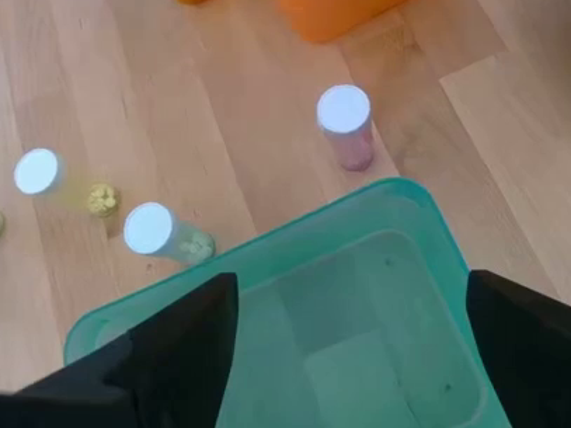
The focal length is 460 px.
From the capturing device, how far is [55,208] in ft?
1.056

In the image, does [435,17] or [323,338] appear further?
[435,17]

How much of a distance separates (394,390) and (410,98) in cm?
17.4

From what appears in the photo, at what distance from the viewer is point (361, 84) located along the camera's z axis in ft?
0.961

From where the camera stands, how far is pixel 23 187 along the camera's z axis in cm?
25.3

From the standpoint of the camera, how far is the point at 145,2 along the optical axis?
35.3cm

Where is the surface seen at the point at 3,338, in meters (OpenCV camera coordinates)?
(-0.183, 0.081, 0.305)

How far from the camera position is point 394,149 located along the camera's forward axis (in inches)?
10.88

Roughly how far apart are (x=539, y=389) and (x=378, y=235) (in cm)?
19.1

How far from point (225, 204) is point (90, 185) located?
0.090 metres

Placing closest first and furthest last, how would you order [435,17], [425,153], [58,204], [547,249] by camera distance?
[547,249] → [425,153] → [435,17] → [58,204]

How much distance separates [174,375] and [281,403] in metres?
0.200

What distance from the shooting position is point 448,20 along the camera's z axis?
29.1 cm

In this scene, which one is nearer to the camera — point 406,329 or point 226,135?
point 406,329

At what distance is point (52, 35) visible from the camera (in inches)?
14.38

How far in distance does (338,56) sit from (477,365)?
0.208m

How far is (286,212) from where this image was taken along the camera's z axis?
28.2 cm

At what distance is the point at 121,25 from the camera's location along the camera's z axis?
35.2cm

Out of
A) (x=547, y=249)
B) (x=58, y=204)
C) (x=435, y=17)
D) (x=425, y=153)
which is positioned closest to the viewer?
(x=547, y=249)

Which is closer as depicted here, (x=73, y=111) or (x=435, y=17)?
(x=435, y=17)

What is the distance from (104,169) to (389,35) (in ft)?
0.701

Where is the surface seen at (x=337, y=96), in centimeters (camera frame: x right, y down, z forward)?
(2.6, -5.9, 22.5)

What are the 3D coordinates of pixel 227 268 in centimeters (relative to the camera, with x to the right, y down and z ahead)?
(-3.4, 3.3, 27.6)
